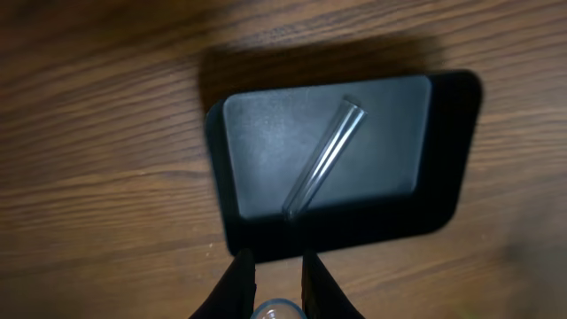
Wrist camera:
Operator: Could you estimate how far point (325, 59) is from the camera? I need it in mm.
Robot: approx. 200 millimetres
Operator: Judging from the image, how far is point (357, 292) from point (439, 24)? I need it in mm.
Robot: approx. 266 millimetres
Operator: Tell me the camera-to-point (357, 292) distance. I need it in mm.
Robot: approx. 311 millimetres
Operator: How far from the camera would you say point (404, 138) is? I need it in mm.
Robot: approx. 235 millimetres
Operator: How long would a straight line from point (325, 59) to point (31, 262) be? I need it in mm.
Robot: approx. 281 millimetres
